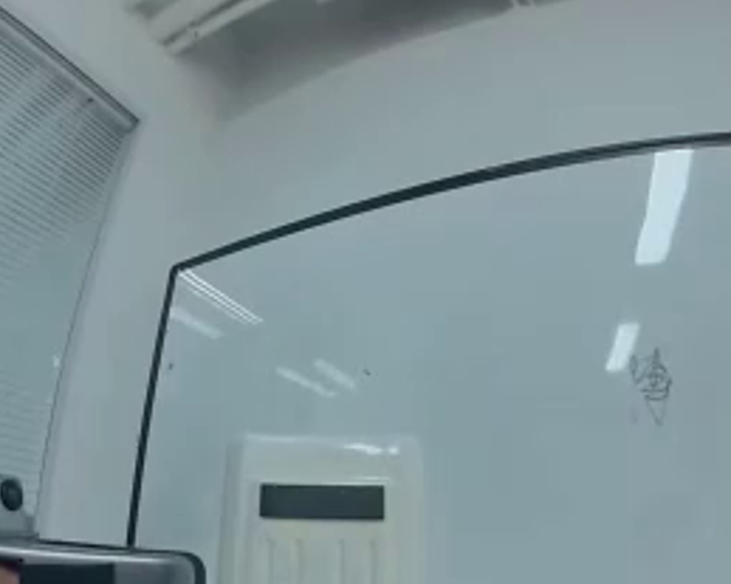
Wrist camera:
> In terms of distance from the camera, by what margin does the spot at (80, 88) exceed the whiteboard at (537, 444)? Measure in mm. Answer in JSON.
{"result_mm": 638}
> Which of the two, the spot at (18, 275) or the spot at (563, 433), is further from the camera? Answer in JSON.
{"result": "spot at (18, 275)"}
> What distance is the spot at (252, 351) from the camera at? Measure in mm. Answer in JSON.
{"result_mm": 613}
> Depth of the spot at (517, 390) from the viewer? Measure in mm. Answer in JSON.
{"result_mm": 439}
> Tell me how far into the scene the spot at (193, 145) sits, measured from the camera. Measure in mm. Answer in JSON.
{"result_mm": 1413}
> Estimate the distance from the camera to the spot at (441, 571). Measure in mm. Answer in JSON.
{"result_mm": 374}
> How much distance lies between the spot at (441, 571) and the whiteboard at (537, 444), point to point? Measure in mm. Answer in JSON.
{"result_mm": 165}
